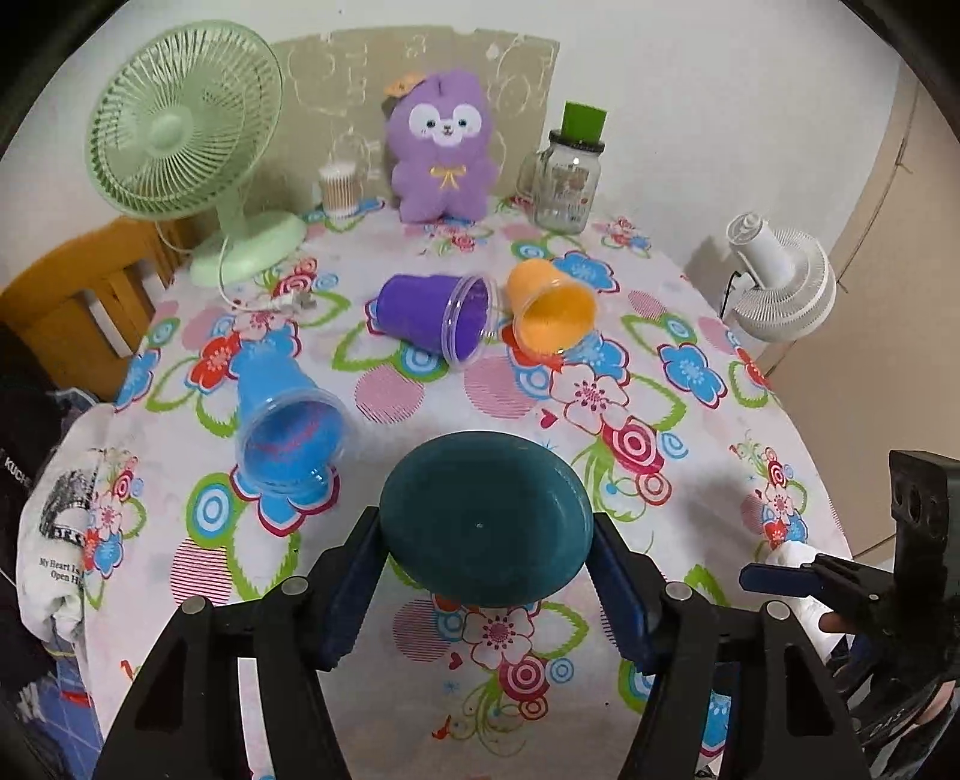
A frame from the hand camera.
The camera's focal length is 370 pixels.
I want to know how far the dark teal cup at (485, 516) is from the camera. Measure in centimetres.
9.7 centimetres or so.

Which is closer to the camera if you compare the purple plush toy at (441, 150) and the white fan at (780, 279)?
Closer: the purple plush toy

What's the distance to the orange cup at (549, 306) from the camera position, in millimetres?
I'd say 325 millimetres.

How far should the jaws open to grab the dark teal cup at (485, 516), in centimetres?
My estimate is 6.1 centimetres.

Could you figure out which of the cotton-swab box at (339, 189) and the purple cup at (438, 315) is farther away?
The cotton-swab box is the farther one.

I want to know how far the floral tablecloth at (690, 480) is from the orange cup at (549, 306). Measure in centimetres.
I get 19.6 centimetres.

